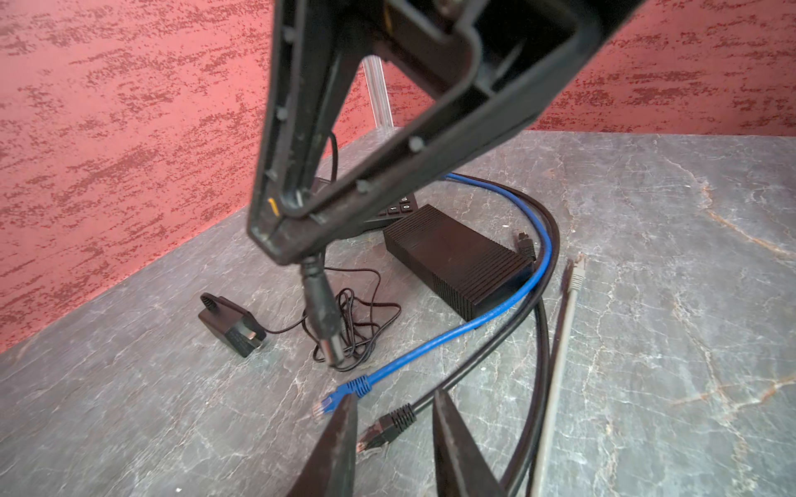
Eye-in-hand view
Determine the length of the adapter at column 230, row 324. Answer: around 67 mm
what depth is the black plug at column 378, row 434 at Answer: around 175 mm
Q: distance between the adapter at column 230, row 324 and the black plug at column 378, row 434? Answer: around 153 mm
